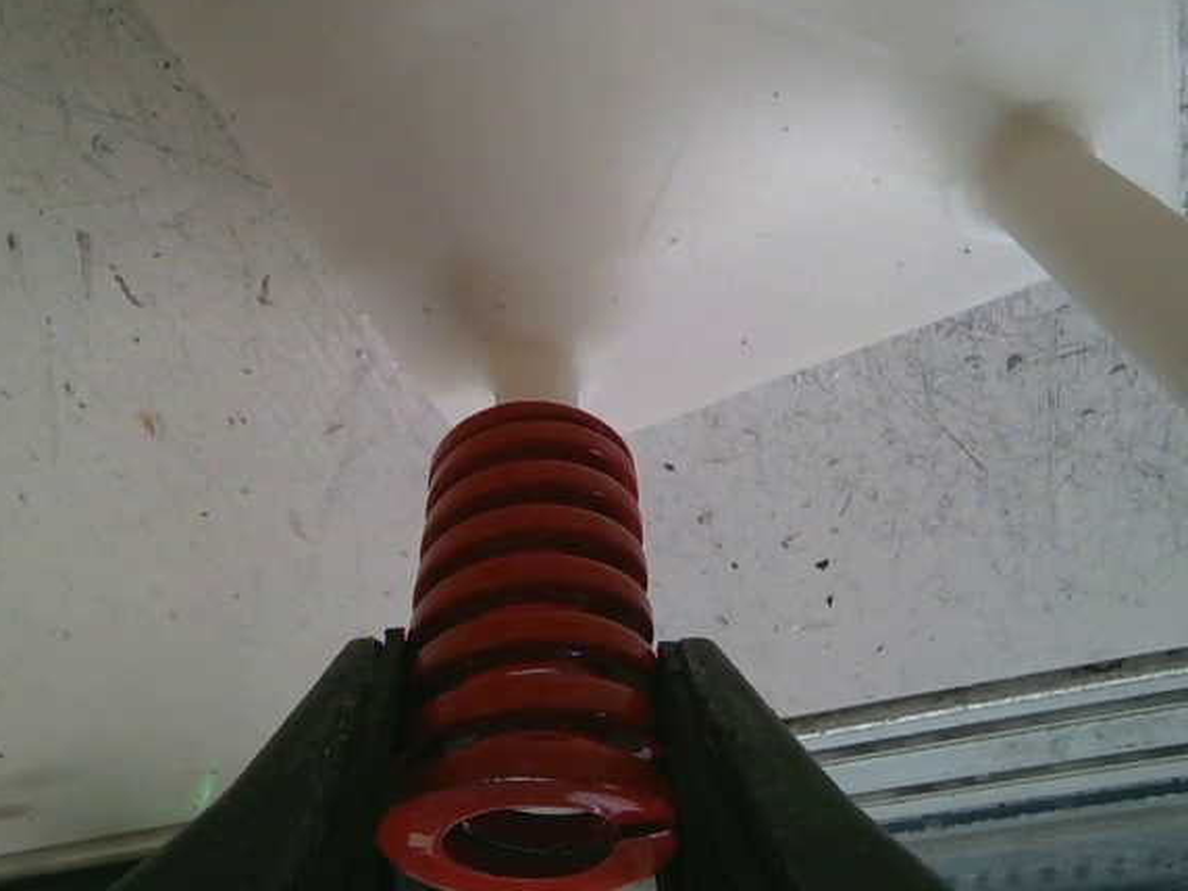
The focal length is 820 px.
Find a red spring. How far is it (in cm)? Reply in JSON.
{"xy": [529, 785], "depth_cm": 7.5}
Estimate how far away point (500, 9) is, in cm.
11.4
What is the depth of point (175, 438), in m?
0.171
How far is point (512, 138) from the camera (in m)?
0.127
